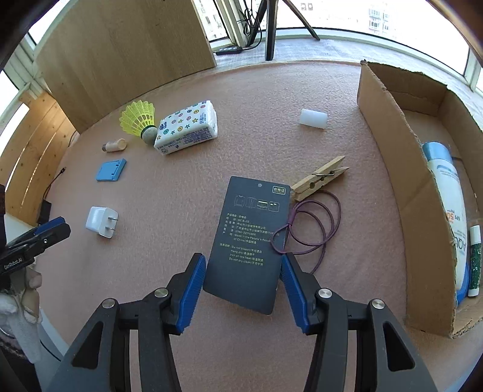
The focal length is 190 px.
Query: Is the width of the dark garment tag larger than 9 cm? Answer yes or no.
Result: no
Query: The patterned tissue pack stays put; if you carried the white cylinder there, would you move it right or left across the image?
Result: left
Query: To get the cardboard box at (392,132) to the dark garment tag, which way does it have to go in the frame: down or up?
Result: down
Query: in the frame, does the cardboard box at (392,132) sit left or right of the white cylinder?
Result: right
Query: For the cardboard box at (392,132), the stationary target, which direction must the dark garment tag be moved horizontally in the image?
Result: right
